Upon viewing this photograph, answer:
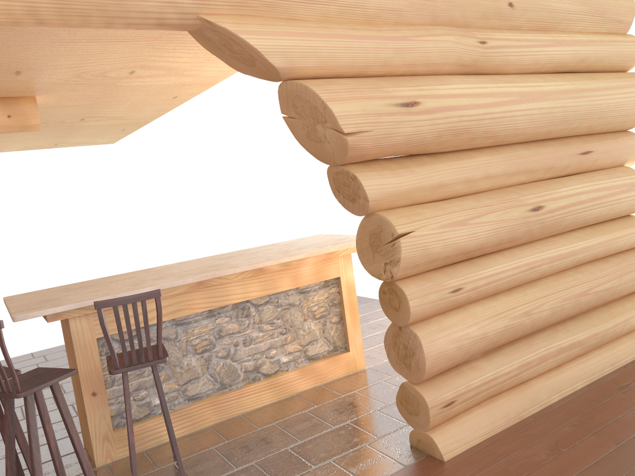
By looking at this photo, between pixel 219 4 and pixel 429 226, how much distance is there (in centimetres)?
179

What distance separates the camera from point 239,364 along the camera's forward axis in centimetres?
475

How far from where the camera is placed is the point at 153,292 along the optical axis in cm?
352

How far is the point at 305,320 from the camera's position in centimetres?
508

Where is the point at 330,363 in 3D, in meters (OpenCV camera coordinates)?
(0.13, 1.18, 5.16)

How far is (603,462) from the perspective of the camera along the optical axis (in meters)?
3.26

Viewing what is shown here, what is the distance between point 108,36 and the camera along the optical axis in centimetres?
377

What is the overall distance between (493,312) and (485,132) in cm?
126

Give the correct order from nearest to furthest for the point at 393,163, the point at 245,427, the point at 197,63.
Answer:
1. the point at 393,163
2. the point at 245,427
3. the point at 197,63

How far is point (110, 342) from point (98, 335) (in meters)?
0.66

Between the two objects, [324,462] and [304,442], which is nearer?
[324,462]

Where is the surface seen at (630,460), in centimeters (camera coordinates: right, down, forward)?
(185, 131, 324)

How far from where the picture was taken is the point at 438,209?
3.62 meters

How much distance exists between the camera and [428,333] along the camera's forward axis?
140 inches

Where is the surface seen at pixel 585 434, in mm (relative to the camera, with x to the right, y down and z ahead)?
(1758, 1286, 3604)

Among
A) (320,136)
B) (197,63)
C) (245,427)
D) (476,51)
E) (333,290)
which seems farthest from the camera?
(333,290)

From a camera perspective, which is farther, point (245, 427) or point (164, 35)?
point (245, 427)

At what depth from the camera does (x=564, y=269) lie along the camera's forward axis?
4461 millimetres

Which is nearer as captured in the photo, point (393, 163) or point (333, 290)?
point (393, 163)

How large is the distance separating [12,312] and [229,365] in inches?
67.1

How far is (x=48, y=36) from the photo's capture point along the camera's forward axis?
360 centimetres

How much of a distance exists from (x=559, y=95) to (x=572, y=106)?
0.55 ft

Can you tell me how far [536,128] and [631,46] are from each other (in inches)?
63.1
